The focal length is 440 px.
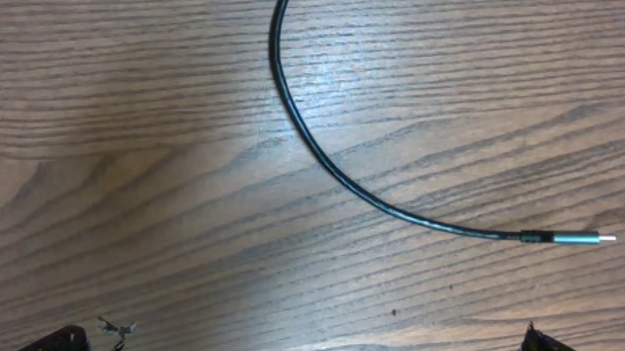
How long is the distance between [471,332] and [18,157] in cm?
26.8

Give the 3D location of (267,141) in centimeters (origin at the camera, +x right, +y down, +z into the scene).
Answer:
(-2.4, -1.8, 23.3)

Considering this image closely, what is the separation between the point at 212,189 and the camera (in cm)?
23.2

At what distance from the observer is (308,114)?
0.234 meters

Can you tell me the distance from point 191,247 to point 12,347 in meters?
0.108

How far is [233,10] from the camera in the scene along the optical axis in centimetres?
22.3

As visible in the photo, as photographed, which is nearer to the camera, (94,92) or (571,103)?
(94,92)

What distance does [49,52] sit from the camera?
213 millimetres

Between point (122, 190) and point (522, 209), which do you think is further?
point (522, 209)

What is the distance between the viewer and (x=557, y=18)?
0.247 meters

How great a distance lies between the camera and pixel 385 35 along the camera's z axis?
9.26 inches

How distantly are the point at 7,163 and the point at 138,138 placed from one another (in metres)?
0.065

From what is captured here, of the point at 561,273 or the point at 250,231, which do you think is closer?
the point at 250,231

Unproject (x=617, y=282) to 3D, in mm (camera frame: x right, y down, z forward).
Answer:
(193, 68, 274)

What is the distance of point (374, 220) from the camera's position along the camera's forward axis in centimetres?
24.6

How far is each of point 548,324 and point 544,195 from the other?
0.273ft

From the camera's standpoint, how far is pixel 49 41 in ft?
0.698

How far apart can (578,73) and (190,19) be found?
0.215 meters

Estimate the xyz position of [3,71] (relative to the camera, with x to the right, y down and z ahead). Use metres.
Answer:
(-0.148, -0.050, 0.211)

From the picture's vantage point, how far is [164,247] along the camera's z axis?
232 mm

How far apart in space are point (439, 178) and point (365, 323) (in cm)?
9.4
